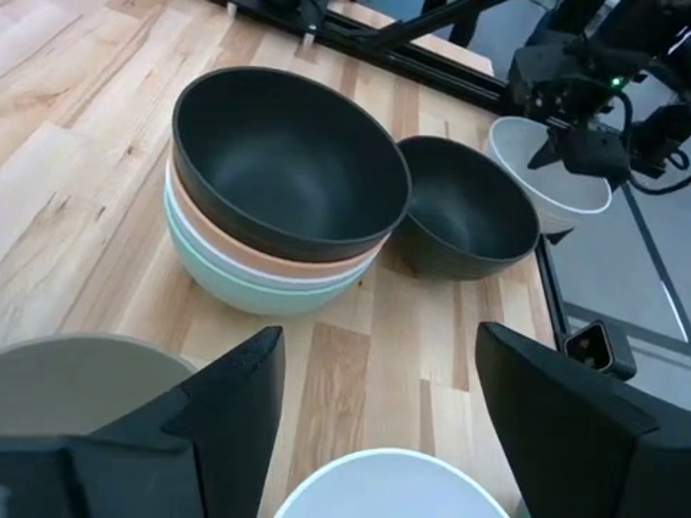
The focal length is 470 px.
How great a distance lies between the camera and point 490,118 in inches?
27.03

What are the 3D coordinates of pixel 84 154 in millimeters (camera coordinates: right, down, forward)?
(-220, -88, 385)

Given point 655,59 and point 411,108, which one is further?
point 411,108

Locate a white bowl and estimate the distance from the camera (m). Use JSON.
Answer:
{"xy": [389, 482], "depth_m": 0.248}

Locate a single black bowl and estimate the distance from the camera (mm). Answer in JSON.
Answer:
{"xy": [461, 209], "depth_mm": 475}

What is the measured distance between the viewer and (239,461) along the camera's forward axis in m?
0.073

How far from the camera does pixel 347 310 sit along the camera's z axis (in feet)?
1.256

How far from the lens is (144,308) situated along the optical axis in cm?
32.0

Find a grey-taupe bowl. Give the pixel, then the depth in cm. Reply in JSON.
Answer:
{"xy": [29, 382], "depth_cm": 21.5}

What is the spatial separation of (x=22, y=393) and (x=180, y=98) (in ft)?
0.575

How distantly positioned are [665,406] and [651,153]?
79.3 cm

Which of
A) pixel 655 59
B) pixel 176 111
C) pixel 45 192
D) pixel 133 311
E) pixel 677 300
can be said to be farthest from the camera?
pixel 677 300

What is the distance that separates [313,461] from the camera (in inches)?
11.71

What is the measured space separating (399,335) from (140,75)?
37.1cm

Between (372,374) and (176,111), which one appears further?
(372,374)

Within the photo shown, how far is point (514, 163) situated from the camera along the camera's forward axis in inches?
23.23

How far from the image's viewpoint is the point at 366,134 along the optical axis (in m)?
0.336

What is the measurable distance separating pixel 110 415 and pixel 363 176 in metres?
0.222

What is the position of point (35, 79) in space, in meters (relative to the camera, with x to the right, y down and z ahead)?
(-0.284, -0.164, 0.418)

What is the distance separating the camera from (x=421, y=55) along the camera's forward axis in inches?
27.07
